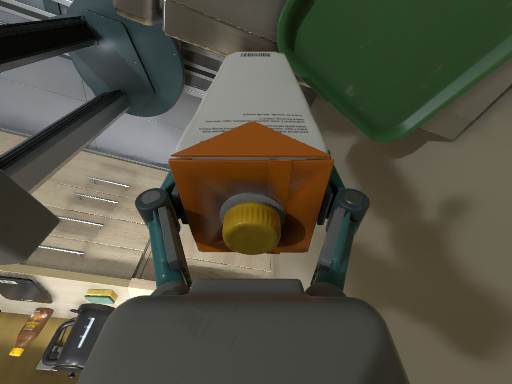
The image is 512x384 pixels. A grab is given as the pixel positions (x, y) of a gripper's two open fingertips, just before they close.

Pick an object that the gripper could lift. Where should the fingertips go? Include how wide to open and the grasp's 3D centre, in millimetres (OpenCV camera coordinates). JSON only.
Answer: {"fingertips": [[225, 165], [272, 255]], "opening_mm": 67, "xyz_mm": [-1, 14, 102]}

